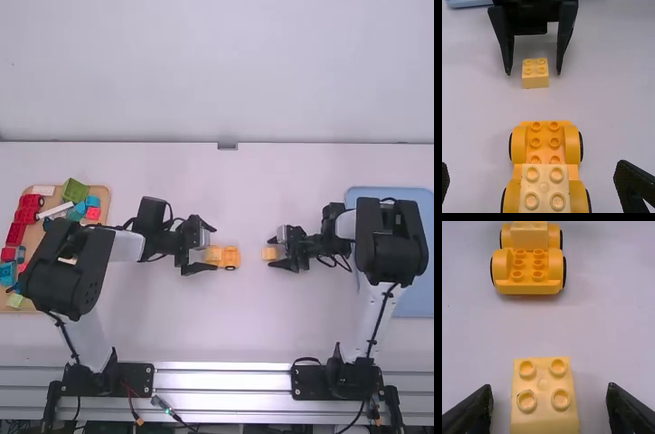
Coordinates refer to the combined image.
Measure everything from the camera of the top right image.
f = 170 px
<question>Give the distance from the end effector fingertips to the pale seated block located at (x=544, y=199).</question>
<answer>1.0 in, roughly.</answer>
